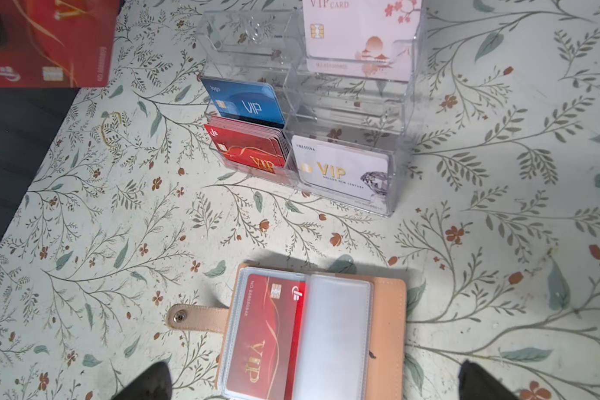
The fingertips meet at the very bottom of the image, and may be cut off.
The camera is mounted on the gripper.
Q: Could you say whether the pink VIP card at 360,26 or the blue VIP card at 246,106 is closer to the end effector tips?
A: The pink VIP card
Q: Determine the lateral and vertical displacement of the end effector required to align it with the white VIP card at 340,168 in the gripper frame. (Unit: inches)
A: Right 0.9 inches; up 0.4 inches
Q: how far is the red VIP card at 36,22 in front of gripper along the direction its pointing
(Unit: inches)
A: 3.6 inches
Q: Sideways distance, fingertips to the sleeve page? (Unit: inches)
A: Right 0.6 inches
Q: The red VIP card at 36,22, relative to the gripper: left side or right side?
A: Left
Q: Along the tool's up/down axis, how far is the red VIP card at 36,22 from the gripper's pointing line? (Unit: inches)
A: Up 3.9 inches
